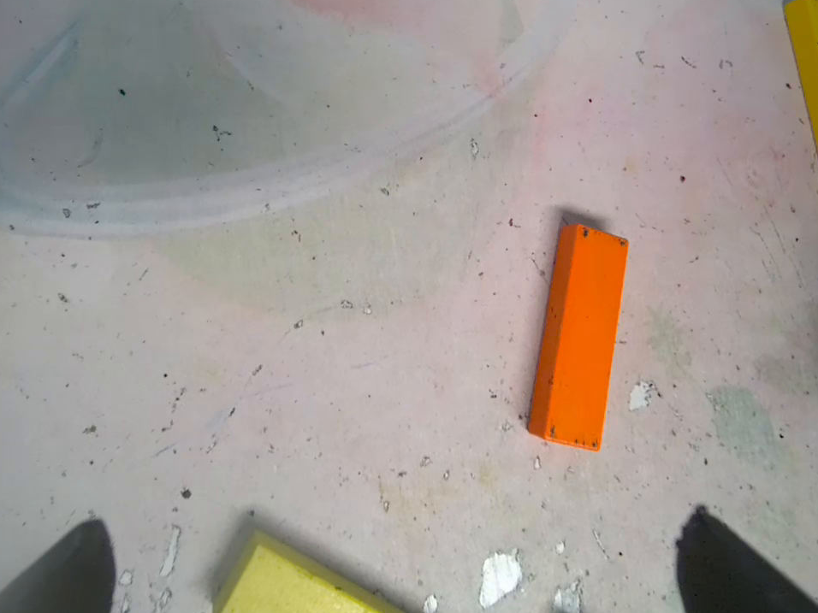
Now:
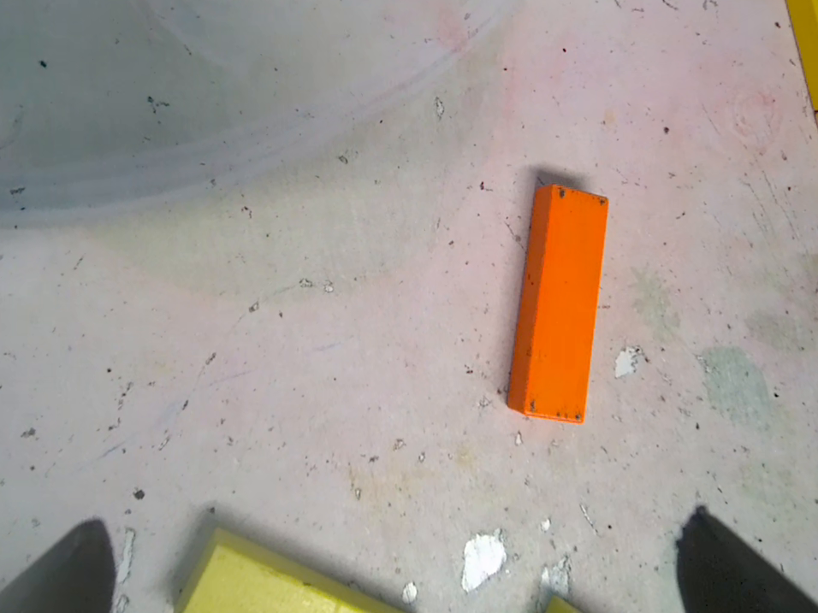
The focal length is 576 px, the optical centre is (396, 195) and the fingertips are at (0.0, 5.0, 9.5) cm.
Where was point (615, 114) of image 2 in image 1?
[636, 161]
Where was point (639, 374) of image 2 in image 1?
[652, 408]
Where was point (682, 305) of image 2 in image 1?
[694, 345]
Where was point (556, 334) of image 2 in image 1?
[576, 364]
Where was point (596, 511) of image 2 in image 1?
[608, 538]
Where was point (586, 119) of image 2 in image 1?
[609, 165]
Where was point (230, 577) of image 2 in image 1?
[268, 577]
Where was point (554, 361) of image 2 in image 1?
[574, 390]
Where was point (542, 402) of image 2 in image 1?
[562, 428]
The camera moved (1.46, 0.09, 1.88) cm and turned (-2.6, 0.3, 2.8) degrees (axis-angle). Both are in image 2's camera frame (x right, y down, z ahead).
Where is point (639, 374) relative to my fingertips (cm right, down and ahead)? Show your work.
Same point in image 1: (652, 408)
Lens distortion: small, but non-square pixels can throw off triangulation
Estimated depth ≈ 25.8 cm
Right of the camera ≈ 10.9 cm
Down from the camera ≈ 7.5 cm
Offset = (right, down, depth) - fingertips = (10.9, 7.5, 25.8) - (0.0, 5.0, 9.5) = (10.9, 2.5, 16.3) cm
Between the fingers? no
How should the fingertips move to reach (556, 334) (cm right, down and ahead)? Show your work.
Same point in image 1: (576, 364)
Lens distortion: small
Corrected for the turn = (576, 364) rotated by (2.6, -0.3, -2.8) degrees = (578, 327)
Shift in x = 578 - 556 = 22 px
Pixels from centre = 578 - 396 = 182 px
Depth = (focal length · move right - pixels from centre · move ahead) / shift = (576 · 1.46 - 182 · 1.88) / 22 = (840.96 - 342.16) / 22 = 498.8 / 22 = 22.7 cm
Right of the camera ≈ 6.3 cm
Down from the camera ≈ 5.1 cm
Offset = (right, down, depth) - fingertips = (6.3, 5.1, 22.7) - (0.0, 5.0, 9.5) = (6.3, 0.1, 13.2) cm
Between the fingers? no
